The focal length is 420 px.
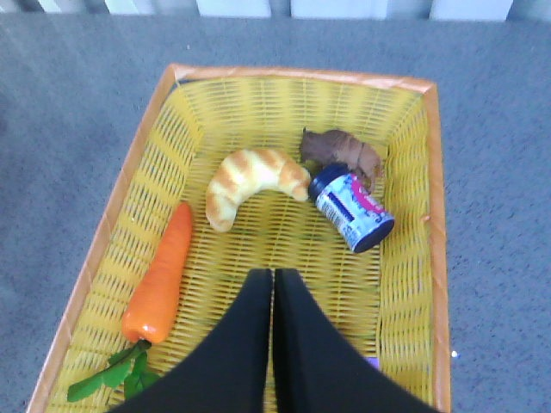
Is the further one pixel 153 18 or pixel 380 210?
pixel 153 18

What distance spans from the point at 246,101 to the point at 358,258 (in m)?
0.21

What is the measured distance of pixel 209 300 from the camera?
40.1cm

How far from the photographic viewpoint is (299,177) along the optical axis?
431 mm

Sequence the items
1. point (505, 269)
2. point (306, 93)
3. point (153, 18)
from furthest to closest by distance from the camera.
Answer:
point (153, 18), point (306, 93), point (505, 269)

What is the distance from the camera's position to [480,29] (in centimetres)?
55.2

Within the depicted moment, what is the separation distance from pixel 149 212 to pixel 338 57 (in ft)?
1.04

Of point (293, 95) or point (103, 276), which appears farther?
point (293, 95)

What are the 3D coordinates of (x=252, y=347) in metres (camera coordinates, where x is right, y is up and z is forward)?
(-0.004, -0.027, 0.075)

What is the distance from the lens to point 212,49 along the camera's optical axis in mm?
577

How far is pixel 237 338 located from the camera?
7.8cm

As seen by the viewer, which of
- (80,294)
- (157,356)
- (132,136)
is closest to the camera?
(80,294)

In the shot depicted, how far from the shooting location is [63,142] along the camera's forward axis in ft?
1.71

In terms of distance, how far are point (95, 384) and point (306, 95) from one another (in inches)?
13.08

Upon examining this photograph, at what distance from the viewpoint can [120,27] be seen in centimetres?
61.0

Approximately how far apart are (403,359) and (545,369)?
130 mm

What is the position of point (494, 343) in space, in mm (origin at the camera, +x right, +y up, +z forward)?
(193, -128, 372)

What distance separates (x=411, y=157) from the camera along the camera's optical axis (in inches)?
16.64

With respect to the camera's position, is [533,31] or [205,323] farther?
[533,31]

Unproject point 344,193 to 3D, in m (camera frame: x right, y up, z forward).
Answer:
(0.067, 0.003, 0.393)

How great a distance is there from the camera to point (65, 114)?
541 millimetres

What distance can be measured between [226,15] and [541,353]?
1.793 ft

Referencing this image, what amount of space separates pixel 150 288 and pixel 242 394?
0.33 meters
